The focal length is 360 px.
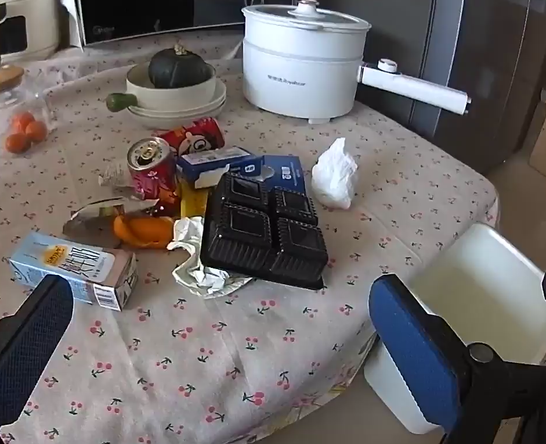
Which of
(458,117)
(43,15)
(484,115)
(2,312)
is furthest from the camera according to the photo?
(484,115)

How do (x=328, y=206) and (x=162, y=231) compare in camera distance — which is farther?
(x=328, y=206)

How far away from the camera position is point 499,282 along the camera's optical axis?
19.60 inches

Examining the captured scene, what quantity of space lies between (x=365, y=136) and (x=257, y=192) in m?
0.316

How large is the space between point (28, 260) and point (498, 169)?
4.717 feet

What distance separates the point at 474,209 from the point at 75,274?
0.488 meters

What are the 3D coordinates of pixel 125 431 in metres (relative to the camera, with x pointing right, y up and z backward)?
(-0.103, -0.163, -0.219)

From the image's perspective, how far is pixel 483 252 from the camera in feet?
1.684

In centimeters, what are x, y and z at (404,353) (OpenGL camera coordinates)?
(3.9, -3.9, -9.5)

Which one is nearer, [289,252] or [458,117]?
[289,252]

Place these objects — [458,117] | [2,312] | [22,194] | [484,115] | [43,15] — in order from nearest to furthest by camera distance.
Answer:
[2,312] < [22,194] < [43,15] < [458,117] < [484,115]

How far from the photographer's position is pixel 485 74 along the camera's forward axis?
0.689m

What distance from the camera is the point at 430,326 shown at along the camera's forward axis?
8.9cm

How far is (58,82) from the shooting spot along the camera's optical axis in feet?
1.795

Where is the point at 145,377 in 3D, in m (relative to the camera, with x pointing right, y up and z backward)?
(-0.096, -0.126, -0.251)

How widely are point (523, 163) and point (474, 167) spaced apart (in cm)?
57.3

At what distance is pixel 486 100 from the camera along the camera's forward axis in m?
0.769

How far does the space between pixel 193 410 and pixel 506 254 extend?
495 mm

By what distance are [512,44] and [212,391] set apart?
102.2 cm

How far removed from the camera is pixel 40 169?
1.414 feet

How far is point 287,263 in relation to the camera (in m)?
0.302

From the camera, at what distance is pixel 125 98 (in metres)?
0.477

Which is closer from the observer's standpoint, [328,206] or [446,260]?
[328,206]
